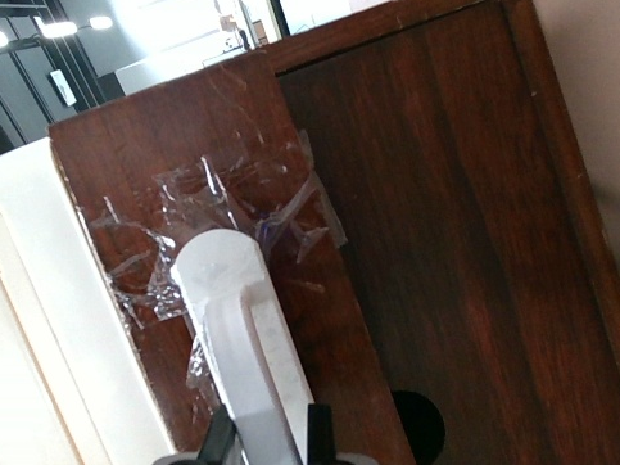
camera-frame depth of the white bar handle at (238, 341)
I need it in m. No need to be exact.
0.15 m
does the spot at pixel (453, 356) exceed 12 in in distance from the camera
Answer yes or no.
no
